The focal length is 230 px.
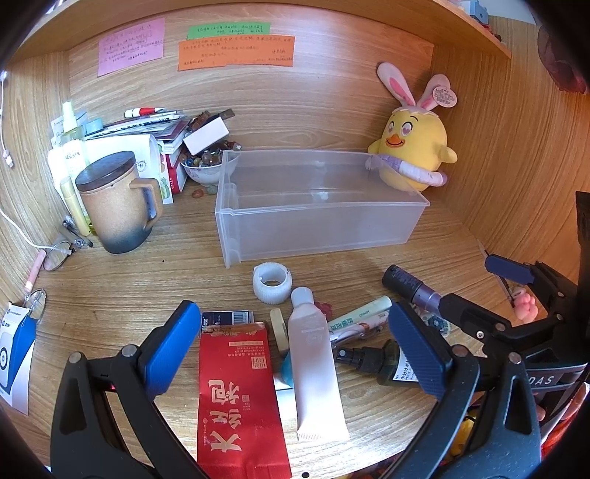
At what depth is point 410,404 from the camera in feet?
0.468

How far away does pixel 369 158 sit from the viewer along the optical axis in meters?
0.371

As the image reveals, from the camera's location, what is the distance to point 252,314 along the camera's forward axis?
202mm

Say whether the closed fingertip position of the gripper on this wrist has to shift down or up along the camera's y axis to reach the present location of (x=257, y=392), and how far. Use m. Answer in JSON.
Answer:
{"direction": "down", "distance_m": 0.070}

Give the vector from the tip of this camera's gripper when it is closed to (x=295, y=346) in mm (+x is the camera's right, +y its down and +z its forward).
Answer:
(1, 46, 26)

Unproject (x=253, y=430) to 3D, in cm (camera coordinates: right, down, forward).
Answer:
(-2.6, 11.9, 10.1)

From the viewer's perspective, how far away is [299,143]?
1.456 ft

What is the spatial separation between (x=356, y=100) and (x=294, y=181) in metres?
0.235

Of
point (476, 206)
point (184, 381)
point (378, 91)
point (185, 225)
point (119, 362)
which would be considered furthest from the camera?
point (378, 91)

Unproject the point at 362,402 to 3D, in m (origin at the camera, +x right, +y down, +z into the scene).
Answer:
(0.057, 0.139, 0.149)

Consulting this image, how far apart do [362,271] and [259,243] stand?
0.127 meters

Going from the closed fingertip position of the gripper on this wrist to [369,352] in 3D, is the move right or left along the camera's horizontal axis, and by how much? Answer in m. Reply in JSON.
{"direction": "right", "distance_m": 0.059}

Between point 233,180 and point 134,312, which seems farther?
point 233,180

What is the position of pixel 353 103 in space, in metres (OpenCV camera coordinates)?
(0.123, -0.282, 0.402)

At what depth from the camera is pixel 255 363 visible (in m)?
0.143

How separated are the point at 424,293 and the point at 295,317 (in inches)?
5.31

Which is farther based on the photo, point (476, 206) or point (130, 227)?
point (476, 206)

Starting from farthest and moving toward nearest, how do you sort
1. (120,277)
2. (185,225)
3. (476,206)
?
(476,206)
(185,225)
(120,277)

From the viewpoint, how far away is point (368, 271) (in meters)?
0.264

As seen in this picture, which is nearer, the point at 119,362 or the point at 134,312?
the point at 119,362

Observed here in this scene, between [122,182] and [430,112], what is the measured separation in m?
0.506

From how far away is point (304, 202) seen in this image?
1.182ft

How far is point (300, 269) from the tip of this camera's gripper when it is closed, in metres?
0.128

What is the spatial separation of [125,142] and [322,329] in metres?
0.326

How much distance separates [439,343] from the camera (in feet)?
0.215

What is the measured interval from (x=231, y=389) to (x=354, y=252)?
22.0cm

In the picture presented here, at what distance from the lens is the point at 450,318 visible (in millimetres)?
115
